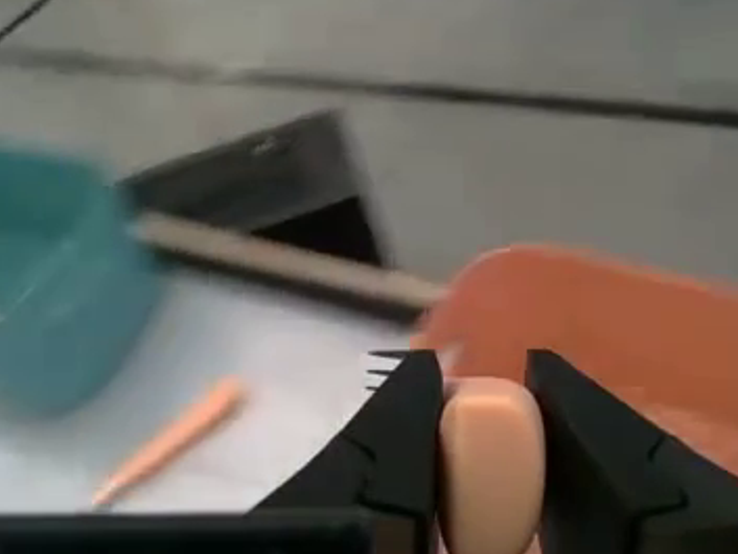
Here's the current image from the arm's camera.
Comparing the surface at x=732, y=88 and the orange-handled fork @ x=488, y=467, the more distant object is the surface at x=732, y=88.
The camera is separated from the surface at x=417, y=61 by 2.13 m.
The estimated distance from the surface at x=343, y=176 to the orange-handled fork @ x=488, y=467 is 1.11 m.
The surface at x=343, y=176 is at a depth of 1.18 m.
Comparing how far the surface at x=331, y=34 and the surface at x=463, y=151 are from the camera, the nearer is the surface at x=463, y=151.
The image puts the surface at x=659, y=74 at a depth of 1.78 m.
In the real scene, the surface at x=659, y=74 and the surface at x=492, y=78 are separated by 0.47 m, point to point.
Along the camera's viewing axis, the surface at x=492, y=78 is 1.96 m out.
